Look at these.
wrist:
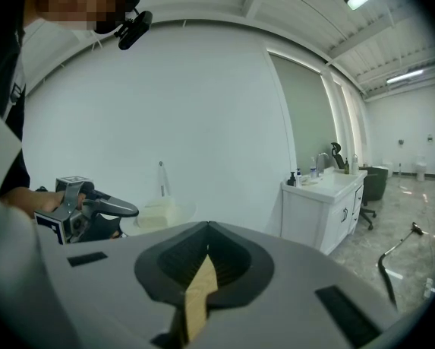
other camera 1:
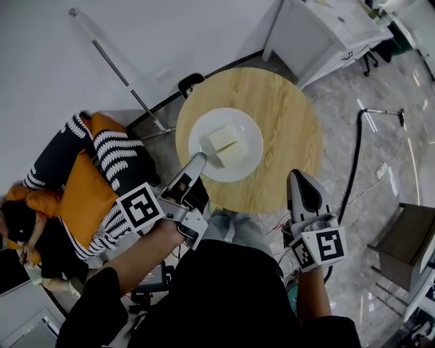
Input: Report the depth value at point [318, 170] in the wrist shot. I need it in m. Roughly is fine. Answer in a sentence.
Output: The camera sees point [318, 170] in the wrist shot at a depth of 1.02 m.
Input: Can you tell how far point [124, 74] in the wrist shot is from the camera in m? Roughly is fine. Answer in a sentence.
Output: The camera sees point [124, 74] in the wrist shot at a depth of 0.62 m.
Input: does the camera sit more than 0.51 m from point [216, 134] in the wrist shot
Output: Yes
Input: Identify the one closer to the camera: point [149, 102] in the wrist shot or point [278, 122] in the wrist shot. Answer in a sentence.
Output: In the comparison between point [149, 102] in the wrist shot and point [278, 122] in the wrist shot, the closer to the camera is point [149, 102] in the wrist shot.
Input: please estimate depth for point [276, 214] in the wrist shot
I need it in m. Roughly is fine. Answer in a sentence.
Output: Relative to the camera, point [276, 214] in the wrist shot sits at a depth of 0.99 m.
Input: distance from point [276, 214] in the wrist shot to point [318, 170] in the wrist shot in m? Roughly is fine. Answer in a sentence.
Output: Point [276, 214] in the wrist shot and point [318, 170] in the wrist shot are 0.68 m apart.
